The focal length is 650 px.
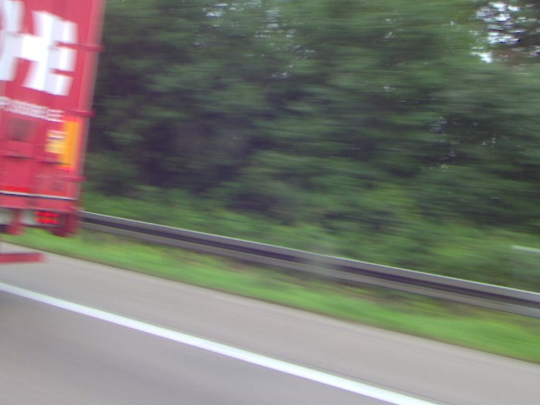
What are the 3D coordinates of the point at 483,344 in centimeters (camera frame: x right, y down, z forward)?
(265, 170, 824)

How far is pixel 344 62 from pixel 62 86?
1265 centimetres

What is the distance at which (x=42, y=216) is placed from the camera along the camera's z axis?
609 cm

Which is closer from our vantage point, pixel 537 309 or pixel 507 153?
pixel 537 309

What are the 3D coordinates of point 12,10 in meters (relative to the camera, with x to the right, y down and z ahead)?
(-2.20, -1.58, 5.46)

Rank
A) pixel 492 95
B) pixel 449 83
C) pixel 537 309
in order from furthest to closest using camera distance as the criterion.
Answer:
1. pixel 449 83
2. pixel 492 95
3. pixel 537 309

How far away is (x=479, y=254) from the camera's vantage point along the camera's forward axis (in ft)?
40.7

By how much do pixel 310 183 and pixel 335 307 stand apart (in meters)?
6.81

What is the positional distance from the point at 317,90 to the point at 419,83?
9.00 feet

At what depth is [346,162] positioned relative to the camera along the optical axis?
1599cm

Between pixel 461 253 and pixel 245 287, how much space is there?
455 cm

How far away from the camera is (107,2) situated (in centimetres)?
650

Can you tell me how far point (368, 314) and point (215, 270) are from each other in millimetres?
4024

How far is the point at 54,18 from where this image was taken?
5827 millimetres

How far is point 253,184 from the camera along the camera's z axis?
15.9 m

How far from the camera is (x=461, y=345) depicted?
27.1 ft

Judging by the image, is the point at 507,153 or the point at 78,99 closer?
the point at 78,99

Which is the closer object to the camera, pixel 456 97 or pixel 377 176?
pixel 456 97

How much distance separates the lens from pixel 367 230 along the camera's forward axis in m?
14.4

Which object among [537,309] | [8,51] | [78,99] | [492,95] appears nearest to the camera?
[8,51]

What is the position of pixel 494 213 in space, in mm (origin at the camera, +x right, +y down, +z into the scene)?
(4982, 232, 14667)

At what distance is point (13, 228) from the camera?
5.92 meters

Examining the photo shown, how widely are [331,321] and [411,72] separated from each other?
801cm
